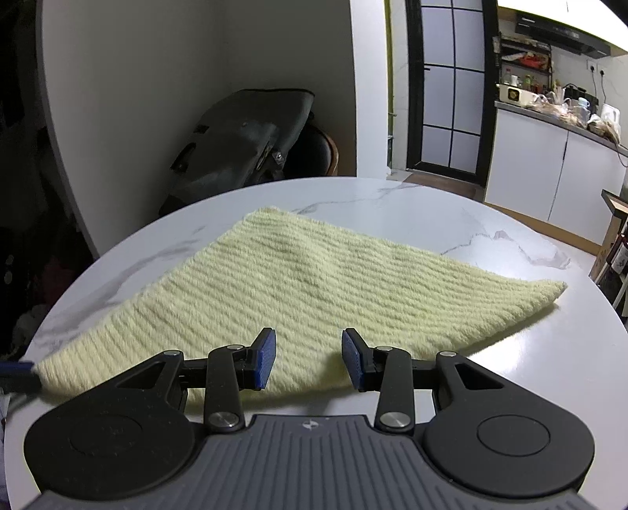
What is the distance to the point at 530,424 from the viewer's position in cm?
4.3

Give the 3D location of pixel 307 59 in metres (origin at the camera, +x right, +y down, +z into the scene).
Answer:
(-0.007, -0.570, 0.649)

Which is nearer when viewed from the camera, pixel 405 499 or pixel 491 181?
pixel 405 499

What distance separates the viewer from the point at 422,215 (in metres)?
0.319

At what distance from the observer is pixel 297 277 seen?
23.0 cm

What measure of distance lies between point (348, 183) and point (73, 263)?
5.460 feet

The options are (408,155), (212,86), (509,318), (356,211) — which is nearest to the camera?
(509,318)

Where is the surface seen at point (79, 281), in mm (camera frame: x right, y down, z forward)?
(-261, 16, 253)

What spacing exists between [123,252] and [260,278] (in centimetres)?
18.9

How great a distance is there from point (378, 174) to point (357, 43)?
0.458 m

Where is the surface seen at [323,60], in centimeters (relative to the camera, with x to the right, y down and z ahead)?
(3.5, -55.1, 63.5)

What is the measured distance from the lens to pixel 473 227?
0.961ft

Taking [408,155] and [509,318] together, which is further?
[408,155]

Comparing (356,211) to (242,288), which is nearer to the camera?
(242,288)

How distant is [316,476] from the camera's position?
3.9 centimetres

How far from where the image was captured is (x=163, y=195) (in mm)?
796

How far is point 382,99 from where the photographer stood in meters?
0.793

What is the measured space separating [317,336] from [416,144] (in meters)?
2.476

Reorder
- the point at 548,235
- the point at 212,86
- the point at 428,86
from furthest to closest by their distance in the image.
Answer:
1. the point at 428,86
2. the point at 548,235
3. the point at 212,86

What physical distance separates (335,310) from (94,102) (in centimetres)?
80.4

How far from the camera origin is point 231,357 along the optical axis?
0.097 metres

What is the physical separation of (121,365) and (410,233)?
0.288 metres

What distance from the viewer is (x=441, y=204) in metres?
0.340
